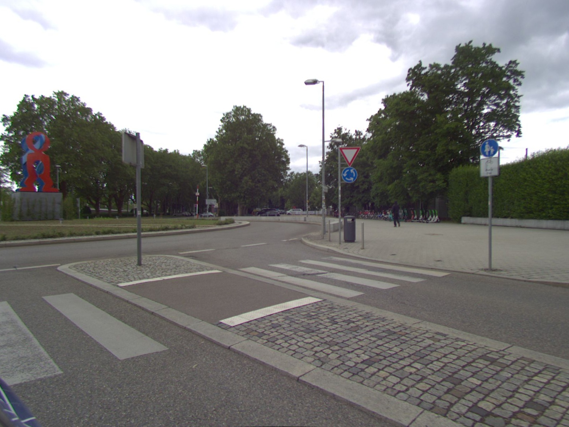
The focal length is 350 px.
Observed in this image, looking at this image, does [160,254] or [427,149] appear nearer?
[160,254]

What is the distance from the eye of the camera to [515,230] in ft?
63.7

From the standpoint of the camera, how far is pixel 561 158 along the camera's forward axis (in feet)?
59.1

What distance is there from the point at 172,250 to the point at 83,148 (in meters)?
58.9

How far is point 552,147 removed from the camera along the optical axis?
19.0 meters

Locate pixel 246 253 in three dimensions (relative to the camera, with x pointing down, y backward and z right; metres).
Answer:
(1.37, -12.48, -1.32)

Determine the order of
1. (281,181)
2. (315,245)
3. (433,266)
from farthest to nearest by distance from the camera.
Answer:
(281,181) > (315,245) > (433,266)

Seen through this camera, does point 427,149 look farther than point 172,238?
Yes

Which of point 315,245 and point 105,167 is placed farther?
point 105,167

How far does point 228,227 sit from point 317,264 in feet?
52.7

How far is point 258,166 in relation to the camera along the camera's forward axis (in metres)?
65.4

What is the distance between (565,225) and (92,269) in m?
21.0

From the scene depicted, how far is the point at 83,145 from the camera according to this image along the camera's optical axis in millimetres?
62001

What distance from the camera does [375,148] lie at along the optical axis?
3988 cm

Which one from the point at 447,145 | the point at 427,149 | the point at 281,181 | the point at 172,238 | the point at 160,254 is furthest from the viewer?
the point at 281,181

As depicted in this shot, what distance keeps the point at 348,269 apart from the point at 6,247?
1422cm

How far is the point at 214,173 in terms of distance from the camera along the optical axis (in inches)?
2633

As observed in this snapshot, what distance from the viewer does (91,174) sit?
212 ft

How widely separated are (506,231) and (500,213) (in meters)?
5.28

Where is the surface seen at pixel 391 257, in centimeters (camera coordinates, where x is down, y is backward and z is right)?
(127, -1071, 322)

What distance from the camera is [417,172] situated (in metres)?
30.5

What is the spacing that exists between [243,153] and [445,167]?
40.5m

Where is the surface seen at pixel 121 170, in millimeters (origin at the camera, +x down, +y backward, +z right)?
(-9167, -78287, -36193)
